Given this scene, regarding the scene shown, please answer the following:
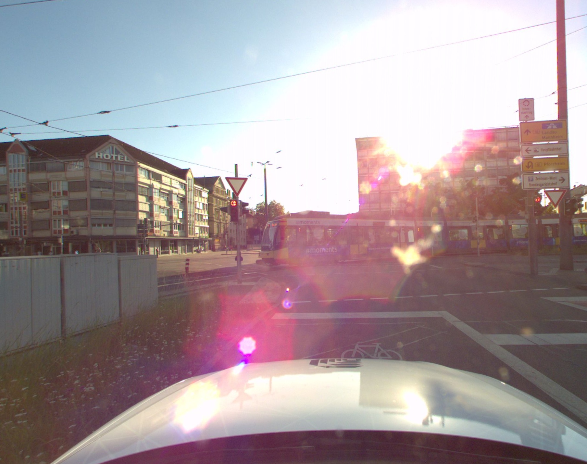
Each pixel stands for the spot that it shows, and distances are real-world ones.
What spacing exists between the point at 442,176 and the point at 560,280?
1810 inches

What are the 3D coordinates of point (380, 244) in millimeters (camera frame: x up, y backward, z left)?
(-882, -22301, -6490)

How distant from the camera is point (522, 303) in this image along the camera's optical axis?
21.7 feet

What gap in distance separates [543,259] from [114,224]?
2299 inches

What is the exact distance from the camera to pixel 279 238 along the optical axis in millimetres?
18895

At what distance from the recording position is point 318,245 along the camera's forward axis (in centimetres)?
1996

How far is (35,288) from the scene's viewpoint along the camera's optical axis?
167 inches

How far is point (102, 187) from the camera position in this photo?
181ft

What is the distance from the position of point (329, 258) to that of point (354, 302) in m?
12.3

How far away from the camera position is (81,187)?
54.5m

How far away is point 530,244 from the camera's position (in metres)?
26.0

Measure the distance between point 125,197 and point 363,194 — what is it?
40.2 metres

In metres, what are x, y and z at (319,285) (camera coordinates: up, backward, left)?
(-1.83, -10.89, -1.00)

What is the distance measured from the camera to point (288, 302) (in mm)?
8017

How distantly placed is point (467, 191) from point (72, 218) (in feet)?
202

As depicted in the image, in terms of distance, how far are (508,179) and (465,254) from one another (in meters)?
25.4

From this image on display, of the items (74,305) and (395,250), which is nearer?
(74,305)

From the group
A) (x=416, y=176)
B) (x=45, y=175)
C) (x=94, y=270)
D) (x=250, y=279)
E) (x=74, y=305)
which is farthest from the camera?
(x=45, y=175)

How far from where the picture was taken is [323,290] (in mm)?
9721

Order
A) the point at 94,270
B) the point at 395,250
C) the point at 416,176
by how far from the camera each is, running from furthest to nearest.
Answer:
the point at 416,176, the point at 395,250, the point at 94,270

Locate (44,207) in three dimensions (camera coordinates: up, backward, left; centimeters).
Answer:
(374, -5597, 3918)

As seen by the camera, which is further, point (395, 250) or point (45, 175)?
point (45, 175)

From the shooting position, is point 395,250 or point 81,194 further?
point 81,194
